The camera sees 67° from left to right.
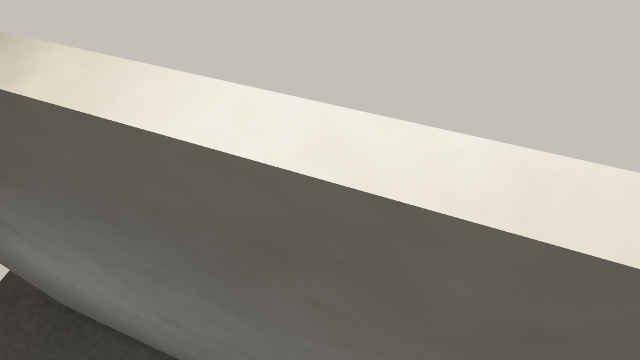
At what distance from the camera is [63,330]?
10.390 ft

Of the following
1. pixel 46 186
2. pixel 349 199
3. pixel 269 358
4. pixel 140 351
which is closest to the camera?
pixel 349 199

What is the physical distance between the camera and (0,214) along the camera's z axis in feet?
4.716

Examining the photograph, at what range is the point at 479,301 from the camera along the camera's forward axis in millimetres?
564

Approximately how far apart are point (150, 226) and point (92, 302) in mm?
1767

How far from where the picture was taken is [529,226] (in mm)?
427

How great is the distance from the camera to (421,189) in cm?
46.5

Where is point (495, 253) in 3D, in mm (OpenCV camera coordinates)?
(170, 71, 464)

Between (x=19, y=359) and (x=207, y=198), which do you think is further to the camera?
(x=19, y=359)

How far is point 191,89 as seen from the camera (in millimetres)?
596

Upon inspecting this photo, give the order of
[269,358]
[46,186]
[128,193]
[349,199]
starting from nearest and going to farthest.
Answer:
[349,199]
[128,193]
[46,186]
[269,358]

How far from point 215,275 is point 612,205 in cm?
73.7

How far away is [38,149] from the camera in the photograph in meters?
0.790

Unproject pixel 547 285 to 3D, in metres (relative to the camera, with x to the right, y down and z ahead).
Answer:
(0.224, 0.104, 0.472)

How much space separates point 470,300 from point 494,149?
0.644 ft

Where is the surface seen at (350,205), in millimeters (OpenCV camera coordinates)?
(32, 27, 507)

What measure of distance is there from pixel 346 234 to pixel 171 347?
2.280m

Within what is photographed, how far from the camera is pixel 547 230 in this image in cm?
42.3

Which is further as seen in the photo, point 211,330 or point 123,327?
point 123,327

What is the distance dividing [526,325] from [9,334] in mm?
3616

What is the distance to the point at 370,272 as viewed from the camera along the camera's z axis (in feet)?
2.062

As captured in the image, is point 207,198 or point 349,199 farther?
point 207,198

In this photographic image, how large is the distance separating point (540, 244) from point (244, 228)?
1.327 ft
